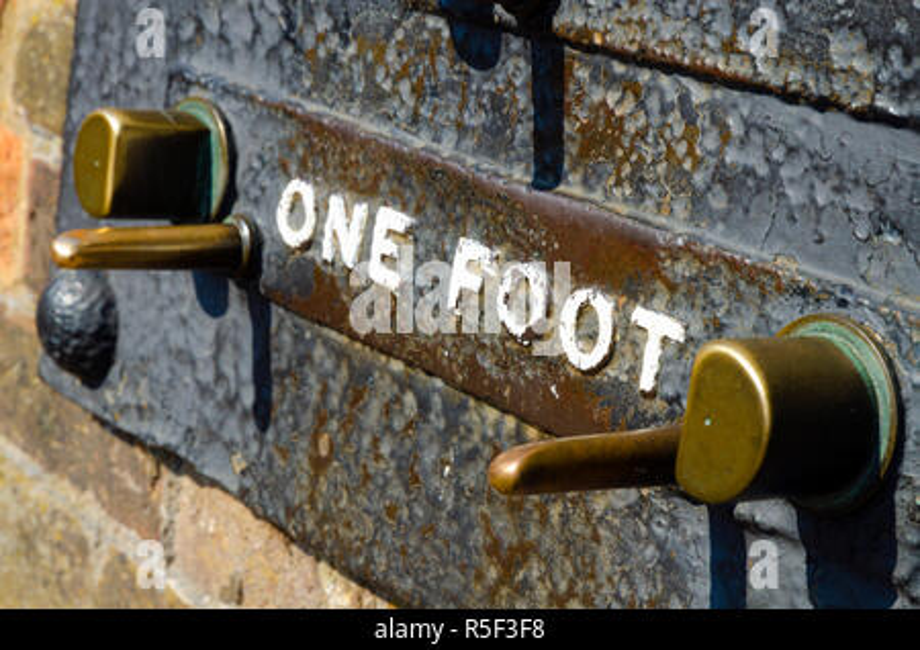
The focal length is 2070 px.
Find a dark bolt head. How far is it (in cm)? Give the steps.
Pixel: (80, 326)
Edges: (72, 272), (88, 385)
Apparent span = √((88 - 72)² + (385 - 272)²) = 114 px
True span ≈ 4.7 cm
Depth = focal length × true span / apparent span = 2070 × 4.7 / 114 = 85.3 cm
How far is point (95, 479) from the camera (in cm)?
91.5
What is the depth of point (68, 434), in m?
0.923
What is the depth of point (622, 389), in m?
0.641
